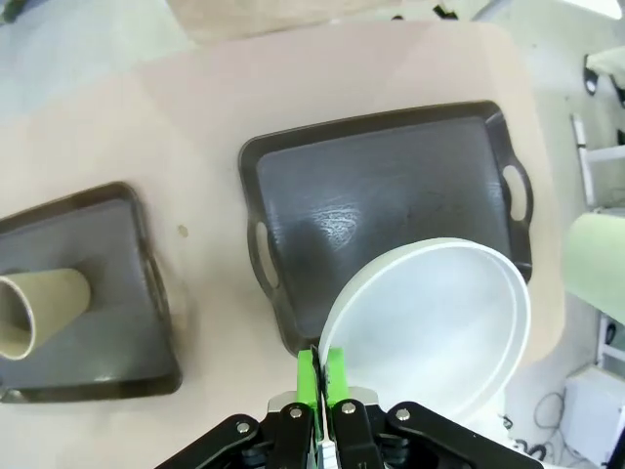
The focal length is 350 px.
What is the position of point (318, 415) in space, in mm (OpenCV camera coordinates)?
(2, 58, 109)

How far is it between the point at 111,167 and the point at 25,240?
180 millimetres

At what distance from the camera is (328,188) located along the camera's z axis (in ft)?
1.482

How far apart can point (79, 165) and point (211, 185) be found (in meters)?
0.195

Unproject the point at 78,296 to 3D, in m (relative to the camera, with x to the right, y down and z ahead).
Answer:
(-0.294, 0.070, 0.378)

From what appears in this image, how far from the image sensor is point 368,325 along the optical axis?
0.161 metres

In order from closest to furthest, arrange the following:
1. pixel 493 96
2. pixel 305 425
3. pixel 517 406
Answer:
pixel 305 425 → pixel 493 96 → pixel 517 406

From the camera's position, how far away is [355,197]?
457 millimetres

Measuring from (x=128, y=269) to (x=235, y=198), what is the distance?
17.1cm

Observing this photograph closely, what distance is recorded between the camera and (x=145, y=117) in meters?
0.416

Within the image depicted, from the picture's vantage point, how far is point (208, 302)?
17.56 inches

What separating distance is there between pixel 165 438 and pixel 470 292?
0.499 m

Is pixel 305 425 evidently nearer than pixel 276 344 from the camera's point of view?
Yes

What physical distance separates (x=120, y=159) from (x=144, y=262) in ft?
0.460

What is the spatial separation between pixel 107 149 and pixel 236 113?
0.183 meters

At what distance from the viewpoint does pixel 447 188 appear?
1.552 feet

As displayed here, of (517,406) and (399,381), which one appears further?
(517,406)

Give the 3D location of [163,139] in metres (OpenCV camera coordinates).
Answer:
(-0.192, -0.132, 0.422)

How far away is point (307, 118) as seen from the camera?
1.461 feet

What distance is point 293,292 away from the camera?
45.6 centimetres

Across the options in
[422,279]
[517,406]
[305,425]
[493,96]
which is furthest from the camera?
[517,406]

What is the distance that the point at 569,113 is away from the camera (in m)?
1.506

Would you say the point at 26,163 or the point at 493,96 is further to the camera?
the point at 493,96
